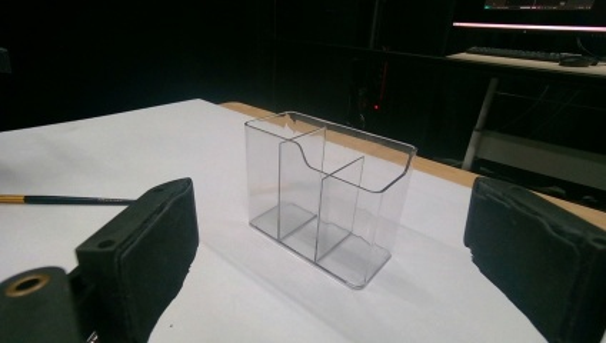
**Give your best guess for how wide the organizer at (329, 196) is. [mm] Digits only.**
134

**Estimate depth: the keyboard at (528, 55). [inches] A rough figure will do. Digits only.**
46

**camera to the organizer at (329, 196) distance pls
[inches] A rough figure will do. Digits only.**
9

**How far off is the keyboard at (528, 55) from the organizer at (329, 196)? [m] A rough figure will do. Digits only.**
1.36

